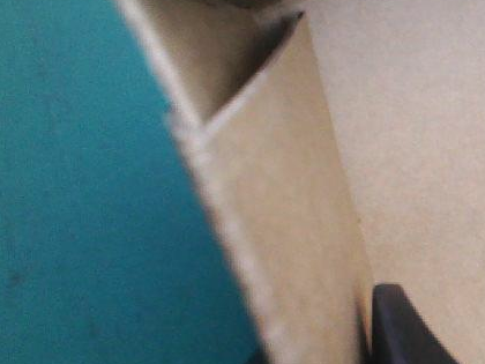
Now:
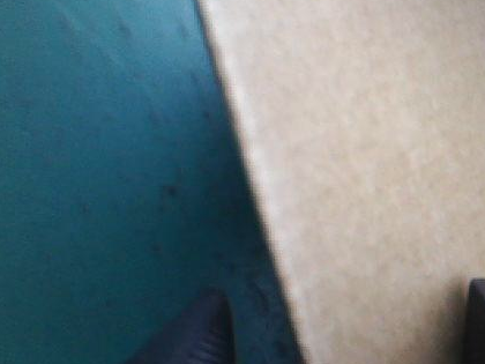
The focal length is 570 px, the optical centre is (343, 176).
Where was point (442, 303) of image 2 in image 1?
moved
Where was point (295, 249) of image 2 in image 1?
moved
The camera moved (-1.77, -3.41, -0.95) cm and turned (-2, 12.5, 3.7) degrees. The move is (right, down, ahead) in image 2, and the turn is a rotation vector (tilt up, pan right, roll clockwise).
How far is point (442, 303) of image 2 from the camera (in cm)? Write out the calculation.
Match in image 1: it moved, so can't triangulate
Depth ≈ 11.9 cm
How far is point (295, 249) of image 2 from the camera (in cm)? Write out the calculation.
Match in image 1: it moved, so can't triangulate
Depth ≈ 8.7 cm
